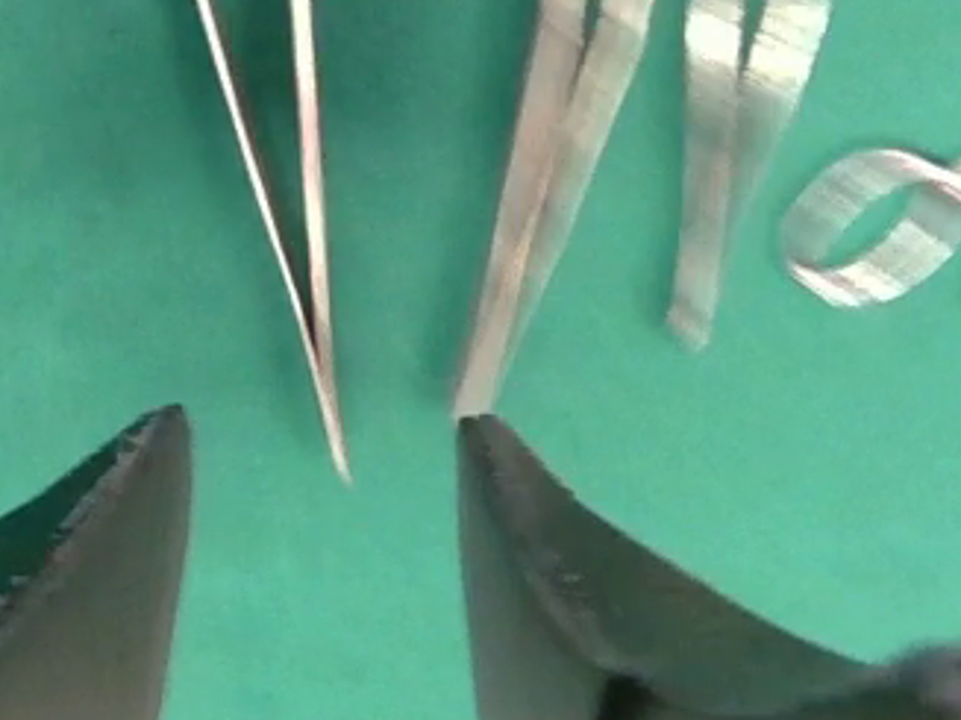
What is the current distance between the fingertips and the tweezers near (310, 301)? Use a full sentence. Answer: Right now, the tweezers near (310, 301) is 3.6cm from the gripper tips.
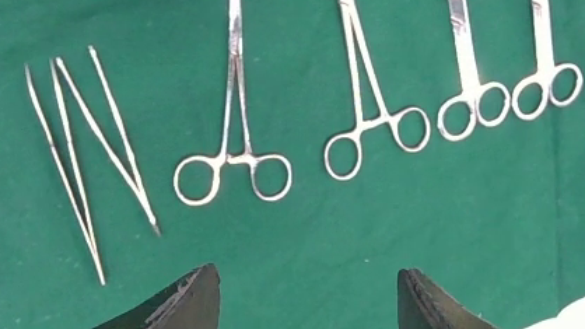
What is the current distance between the fingertips and the thin pointed silver instrument near (473, 90)? Use a full sentence. Answer: Right now, the thin pointed silver instrument near (473, 90) is 23.4cm from the gripper tips.
